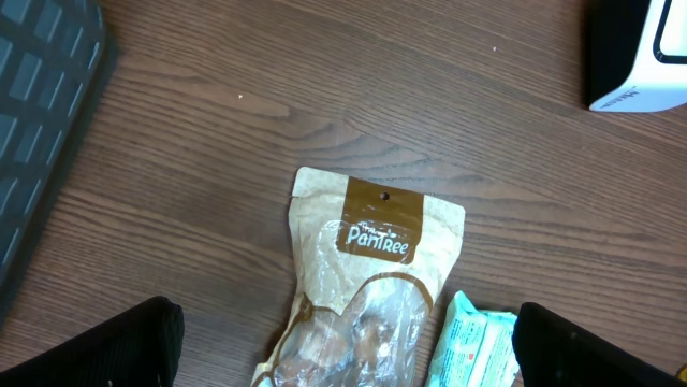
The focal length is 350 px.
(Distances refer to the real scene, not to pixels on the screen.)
point [615, 132] → point [344, 115] length: 27.0 centimeters
closest to lens, point [615, 132] or point [92, 310]: point [92, 310]
lens-to-point [317, 319] distance: 26.8 centimeters
sensor-to-point [344, 115] distance: 31.2 centimeters
camera depth of point [271, 15]: 30.8 centimeters
camera-to-point [610, 355] distance: 6.5 centimeters
